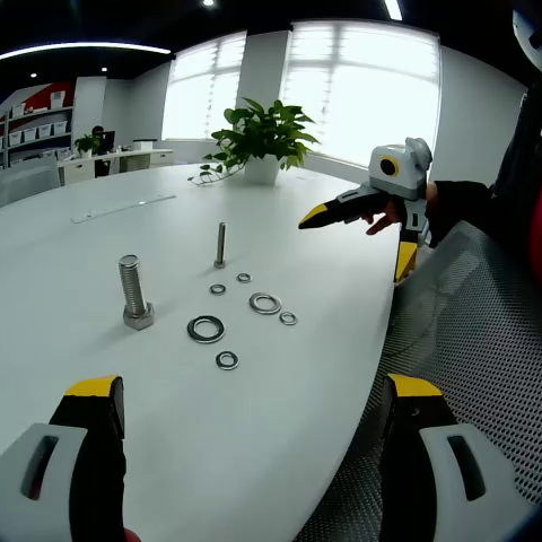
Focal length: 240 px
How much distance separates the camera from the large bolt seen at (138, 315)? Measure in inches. 8.2 inches
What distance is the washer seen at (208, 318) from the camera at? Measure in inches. 9.3 inches
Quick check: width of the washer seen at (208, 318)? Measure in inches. 1.4 inches
